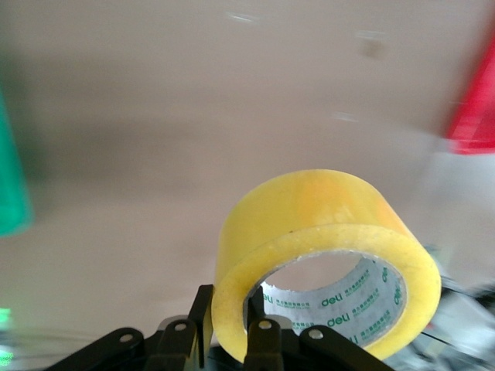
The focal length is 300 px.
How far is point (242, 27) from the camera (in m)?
0.402
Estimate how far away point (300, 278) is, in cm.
74.6
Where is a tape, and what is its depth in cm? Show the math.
Location: (305, 214)
Edge pixels: (216, 267), (434, 262)
Apparent span = √((434 - 216)² + (267 - 262)²) = 218 px
Physical span ≈ 9.8 cm
Depth = focal length · physical span / apparent span = 300 · 9.8 / 218 = 13.5 cm
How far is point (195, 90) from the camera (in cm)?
42.5
